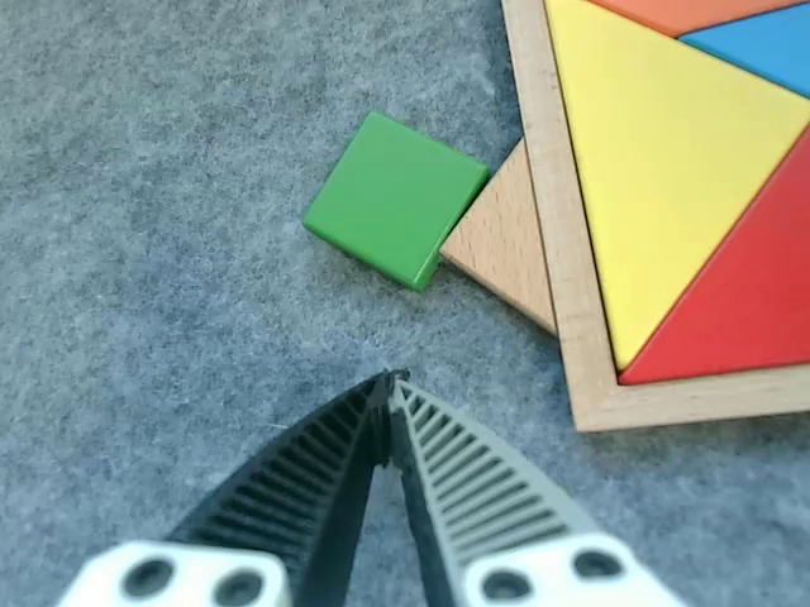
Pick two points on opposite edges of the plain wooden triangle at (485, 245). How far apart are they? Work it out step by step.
Actual span ≈ 2.4 cm
Opposite edges: (441, 253), (539, 236)
Apparent span = sqrt((539 - 441)^2 + (253 - 236)^2) = 99 px
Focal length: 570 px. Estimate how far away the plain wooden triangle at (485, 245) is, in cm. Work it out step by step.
Depth = focal length * actual span / apparent span = 570 * 2.4 / 99 = 13.8 cm
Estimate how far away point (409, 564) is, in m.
0.139
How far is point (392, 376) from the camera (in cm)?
13.1
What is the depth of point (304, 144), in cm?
16.7
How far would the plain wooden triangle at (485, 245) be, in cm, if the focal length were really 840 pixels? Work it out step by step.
Depth = focal length * actual span / apparent span = 840 * 2.4 / 99 = 20.4 cm
